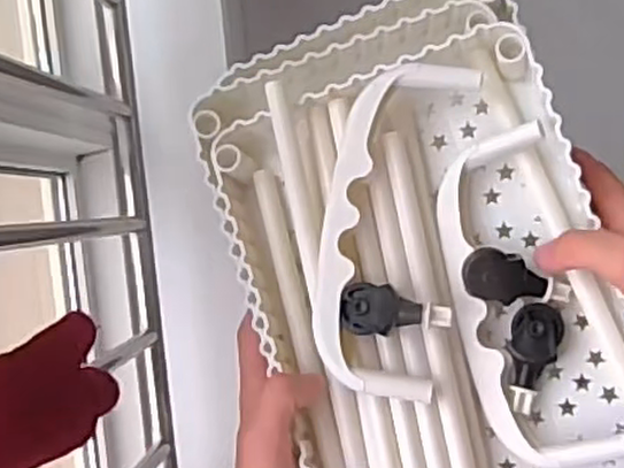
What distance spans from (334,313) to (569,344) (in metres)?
0.136

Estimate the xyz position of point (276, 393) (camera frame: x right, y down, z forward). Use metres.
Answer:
(-0.019, 0.087, 0.436)

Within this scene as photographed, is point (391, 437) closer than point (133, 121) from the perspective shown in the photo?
Yes

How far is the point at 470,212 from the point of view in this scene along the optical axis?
0.476 metres

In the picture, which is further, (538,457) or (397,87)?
(397,87)

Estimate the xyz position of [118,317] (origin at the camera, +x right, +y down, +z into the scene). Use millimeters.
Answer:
(-244, 107, 1033)

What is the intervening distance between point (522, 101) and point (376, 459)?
0.224 metres

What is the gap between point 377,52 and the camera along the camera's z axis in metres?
0.519

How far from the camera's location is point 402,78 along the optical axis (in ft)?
1.517

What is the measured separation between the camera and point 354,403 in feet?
1.499

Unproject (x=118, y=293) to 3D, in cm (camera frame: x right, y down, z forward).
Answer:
(-24.3, 7.6, 103.2)

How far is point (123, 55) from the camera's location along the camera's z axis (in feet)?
3.034

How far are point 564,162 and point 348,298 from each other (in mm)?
141

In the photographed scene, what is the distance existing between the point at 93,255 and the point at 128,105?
0.704 feet

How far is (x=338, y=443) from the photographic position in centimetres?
45.7

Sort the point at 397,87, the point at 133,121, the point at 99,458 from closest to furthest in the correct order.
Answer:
the point at 397,87 < the point at 133,121 < the point at 99,458

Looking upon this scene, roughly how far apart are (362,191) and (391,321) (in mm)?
81

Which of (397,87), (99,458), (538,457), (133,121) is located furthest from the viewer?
(99,458)

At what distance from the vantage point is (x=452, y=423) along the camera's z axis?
1.428ft

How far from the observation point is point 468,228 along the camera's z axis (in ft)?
1.537

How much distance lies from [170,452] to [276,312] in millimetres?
495

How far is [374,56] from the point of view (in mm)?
520

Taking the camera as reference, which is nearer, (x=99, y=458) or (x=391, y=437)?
(x=391, y=437)
